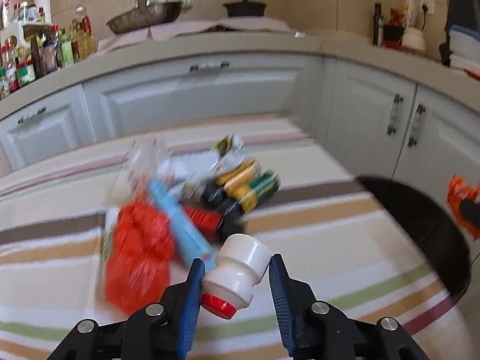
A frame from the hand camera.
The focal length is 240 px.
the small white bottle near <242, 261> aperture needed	2.0 cm
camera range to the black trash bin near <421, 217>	36.2 cm
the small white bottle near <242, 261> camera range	10.4 cm
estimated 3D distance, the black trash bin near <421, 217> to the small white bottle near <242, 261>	44.7 cm
